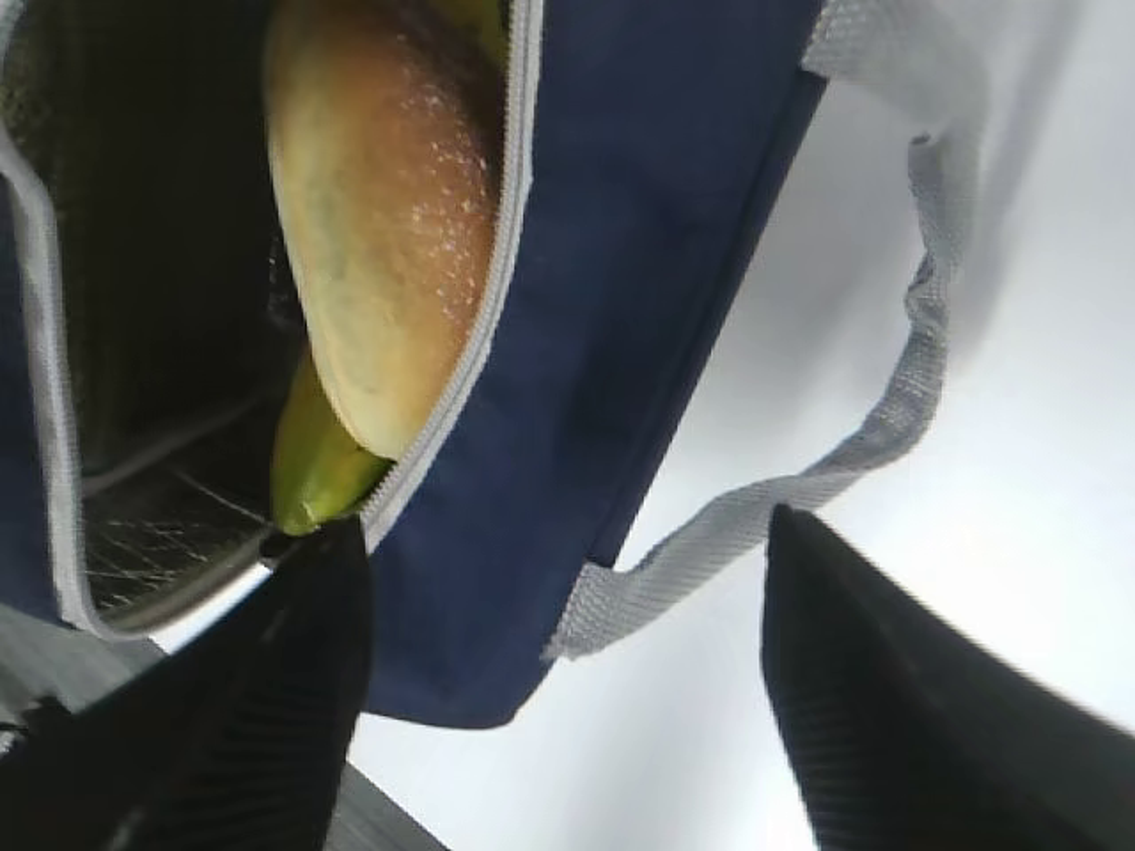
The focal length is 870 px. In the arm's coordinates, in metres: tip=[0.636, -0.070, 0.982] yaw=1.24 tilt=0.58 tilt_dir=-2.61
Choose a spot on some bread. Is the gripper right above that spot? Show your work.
Bread: at (380, 101)
Spot straight below the gripper: (803, 437)
Gap right in the picture ≈ -0.067 m
Gap up in the picture ≈ 0.084 m
Picture right, in the arm's axes = (cos(yaw), sin(yaw)) = (cos(1.24), sin(1.24)) = (0.325, 0.946)
Picture up, in the arm's axes = (-sin(yaw), cos(yaw)) = (-0.946, 0.325)
Move = gap right · picture right + gap up · picture up = -0.067 · (0.325, 0.946) + 0.084 · (-0.946, 0.325) = (-0.101, -0.036) m
Goal = tip + move = (0.636, -0.070) + (-0.101, -0.036) = (0.535, -0.106) m
Distance to move = √((-0.101)² + (-0.036)²) = 0.107 m
Lined up (within 0.02 m)? 0.107 ≥ 0.02, so no
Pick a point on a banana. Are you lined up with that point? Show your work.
Banana: at (325, 474)
Spot straight below the gripper: (803, 437)
Gap right in the picture ≈ -0.109 m
Gap up in the picture ≈ -0.004 m
Picture right, in the arm's axes = (cos(yaw), sin(yaw)) = (cos(1.24), sin(1.24)) = (0.325, 0.946)
Picture up, in the arm's axes = (-sin(yaw), cos(yaw)) = (-0.946, 0.325)
Move = gap right · picture right + gap up · picture up = -0.109 · (0.325, 0.946) + (-0.004) · (-0.946, 0.325) = (-0.032, -0.104) m
Goal = tip + move = (0.636, -0.070) + (-0.032, -0.104) = (0.604, -0.174) m
Distance to move = √((-0.032)² + (-0.104)²) = 0.109 m
Lined up (within 0.02 m)? 0.109 ≥ 0.02, so no
